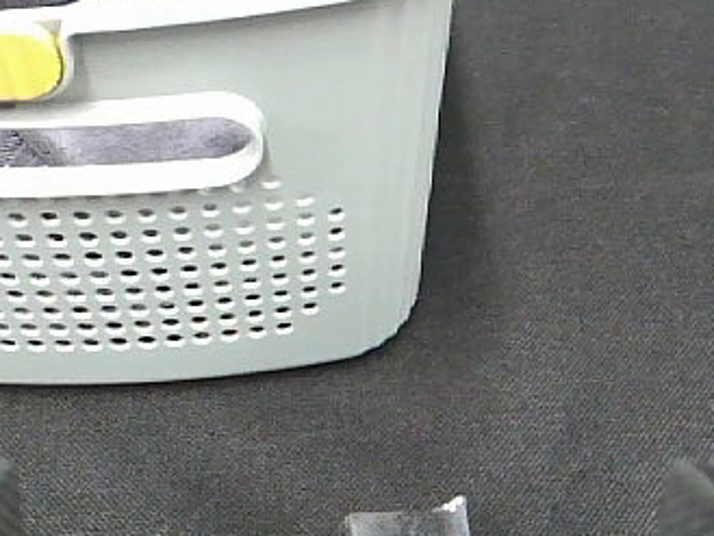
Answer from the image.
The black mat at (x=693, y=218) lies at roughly 49 cm from the camera.
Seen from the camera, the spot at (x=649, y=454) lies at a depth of 41 cm.
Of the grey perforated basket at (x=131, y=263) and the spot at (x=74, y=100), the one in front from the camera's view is the spot at (x=74, y=100).
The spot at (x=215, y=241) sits 36 cm from the camera.
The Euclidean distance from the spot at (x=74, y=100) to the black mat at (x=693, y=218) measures 30 cm.
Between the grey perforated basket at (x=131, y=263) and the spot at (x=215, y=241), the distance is 3 cm.
